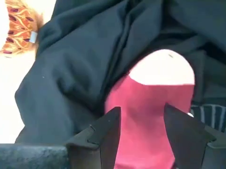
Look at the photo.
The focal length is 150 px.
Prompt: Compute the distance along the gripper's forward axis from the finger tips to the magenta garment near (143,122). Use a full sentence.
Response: Measured along the approach axis, the fingertips are short of the magenta garment near (143,122) by 0.7 centimeters.

